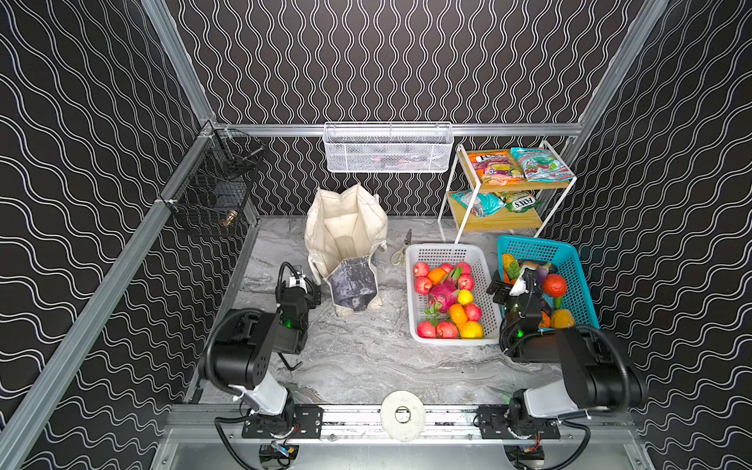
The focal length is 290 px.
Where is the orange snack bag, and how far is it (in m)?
(493, 169), 0.841 m
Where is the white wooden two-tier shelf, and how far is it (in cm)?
(510, 187), 83.8 cm
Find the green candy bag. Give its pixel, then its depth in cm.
(517, 202), 101.9 cm
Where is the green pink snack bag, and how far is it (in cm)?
(538, 165), 86.2 cm
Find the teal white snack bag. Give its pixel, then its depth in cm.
(485, 203), 101.0 cm
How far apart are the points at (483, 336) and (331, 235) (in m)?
0.626
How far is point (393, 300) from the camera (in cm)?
99.0
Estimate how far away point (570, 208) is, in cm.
102.4
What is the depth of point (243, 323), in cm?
54.9
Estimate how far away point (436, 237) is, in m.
1.166
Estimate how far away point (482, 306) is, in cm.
91.8
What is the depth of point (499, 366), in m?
0.856
